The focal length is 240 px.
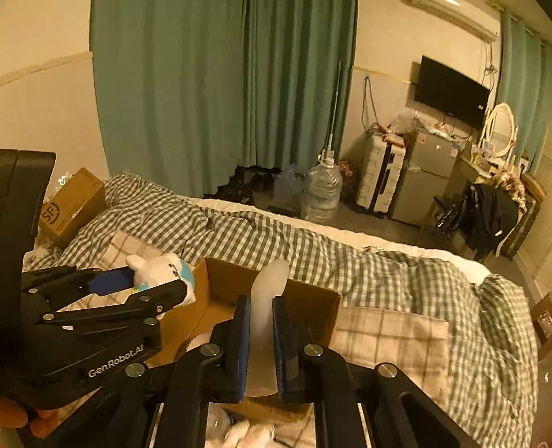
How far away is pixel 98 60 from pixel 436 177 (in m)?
2.19

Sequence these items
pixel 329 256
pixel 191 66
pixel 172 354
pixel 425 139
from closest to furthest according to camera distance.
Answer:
pixel 172 354 < pixel 329 256 < pixel 191 66 < pixel 425 139

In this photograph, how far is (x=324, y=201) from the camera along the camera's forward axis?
1.71m

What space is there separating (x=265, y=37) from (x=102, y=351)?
2.37 m

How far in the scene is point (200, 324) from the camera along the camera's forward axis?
0.38m

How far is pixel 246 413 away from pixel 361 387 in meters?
0.24

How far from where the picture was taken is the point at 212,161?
5.791 feet

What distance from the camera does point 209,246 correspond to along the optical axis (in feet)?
1.67

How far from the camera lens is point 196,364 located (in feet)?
0.21

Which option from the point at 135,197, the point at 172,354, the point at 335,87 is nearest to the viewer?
the point at 172,354

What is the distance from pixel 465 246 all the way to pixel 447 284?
1.10 metres

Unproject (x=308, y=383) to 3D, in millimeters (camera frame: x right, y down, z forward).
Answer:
(11, 49, 64)

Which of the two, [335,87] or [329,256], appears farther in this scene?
[335,87]

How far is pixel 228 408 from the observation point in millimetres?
228

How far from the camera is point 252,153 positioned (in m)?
2.34

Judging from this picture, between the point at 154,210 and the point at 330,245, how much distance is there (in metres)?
0.44

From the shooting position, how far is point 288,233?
55.2 centimetres

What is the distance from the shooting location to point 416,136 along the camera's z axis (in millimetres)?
1511

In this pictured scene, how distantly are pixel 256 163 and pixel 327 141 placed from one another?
74.5 centimetres

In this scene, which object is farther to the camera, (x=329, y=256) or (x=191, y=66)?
(x=191, y=66)

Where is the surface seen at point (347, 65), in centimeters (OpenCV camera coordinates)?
(62.9, -135.6, 169.5)

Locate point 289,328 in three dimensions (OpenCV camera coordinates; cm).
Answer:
(0.6, 4.1, 8.9)

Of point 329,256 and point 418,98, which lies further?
point 418,98
